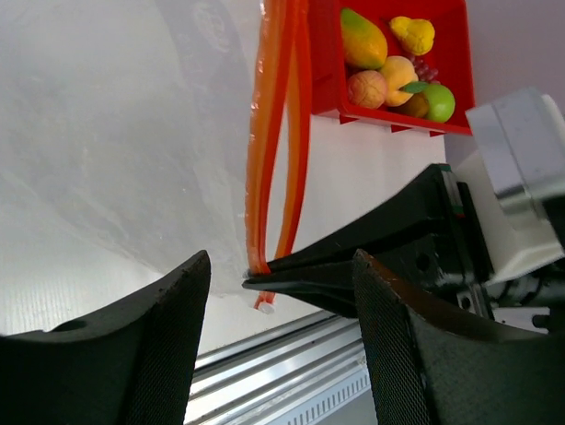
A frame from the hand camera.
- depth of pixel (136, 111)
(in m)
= 0.373
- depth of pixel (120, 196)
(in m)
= 0.359
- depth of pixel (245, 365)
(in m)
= 0.452
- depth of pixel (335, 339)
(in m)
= 0.558
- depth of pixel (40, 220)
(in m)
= 0.314
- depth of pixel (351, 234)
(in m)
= 0.203
